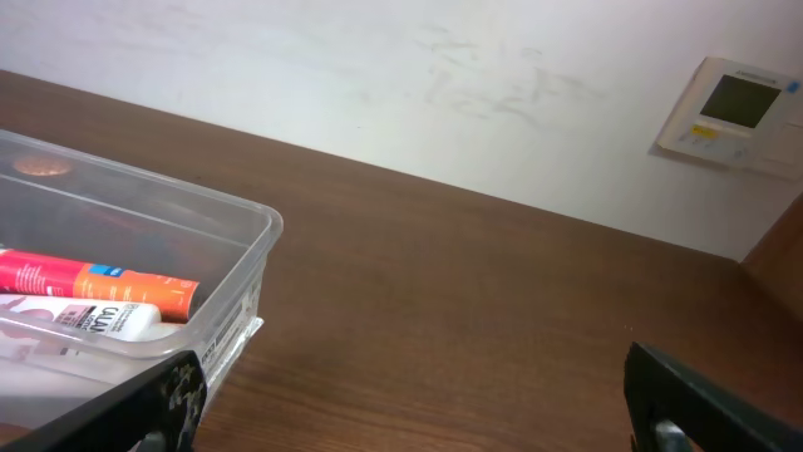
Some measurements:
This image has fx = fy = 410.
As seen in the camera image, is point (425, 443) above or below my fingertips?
Below

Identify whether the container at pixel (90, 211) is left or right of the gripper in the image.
Left

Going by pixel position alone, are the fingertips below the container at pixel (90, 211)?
Yes

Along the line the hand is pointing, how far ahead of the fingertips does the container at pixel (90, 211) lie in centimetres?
18.8 cm

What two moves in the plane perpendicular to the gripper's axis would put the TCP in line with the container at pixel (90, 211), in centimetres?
Left by 21.7 cm, down by 3.8 cm

